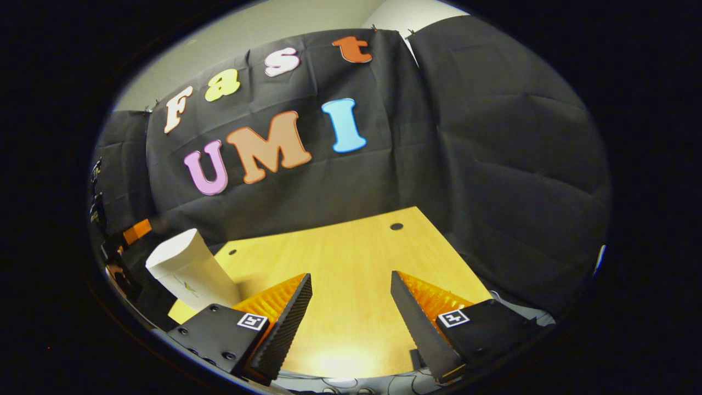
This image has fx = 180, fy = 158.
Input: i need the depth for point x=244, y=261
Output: 73.4 cm
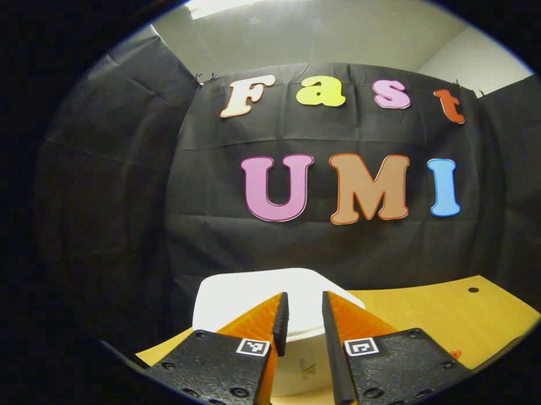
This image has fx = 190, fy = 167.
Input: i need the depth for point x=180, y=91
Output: 76.7 cm
